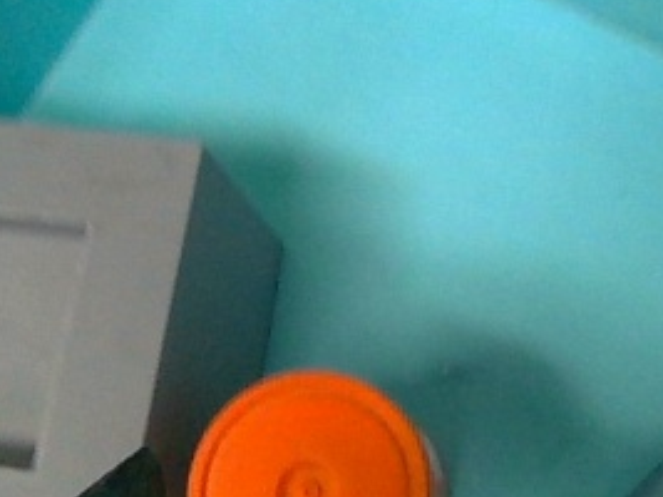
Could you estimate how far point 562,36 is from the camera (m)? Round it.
0.29m
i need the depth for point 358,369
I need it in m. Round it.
0.27m
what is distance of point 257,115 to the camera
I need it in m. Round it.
0.30m
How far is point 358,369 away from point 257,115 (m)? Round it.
0.08m
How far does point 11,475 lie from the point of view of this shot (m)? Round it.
0.20m
